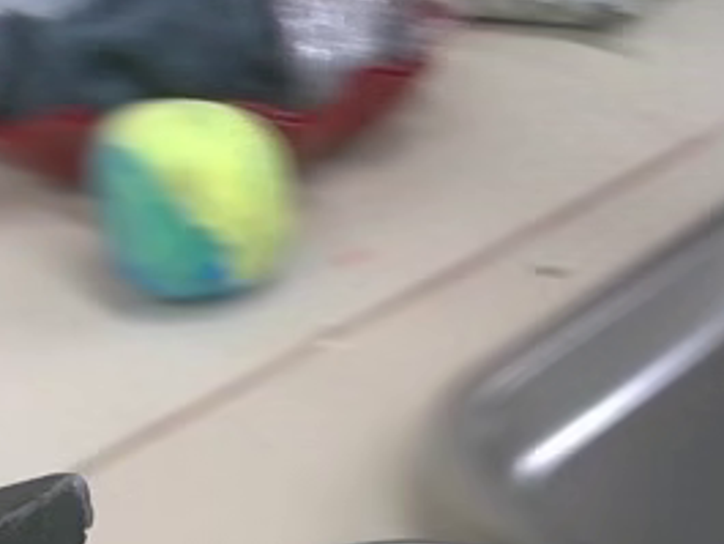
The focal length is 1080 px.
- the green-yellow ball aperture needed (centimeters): 6.5
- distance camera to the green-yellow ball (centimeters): 34.5
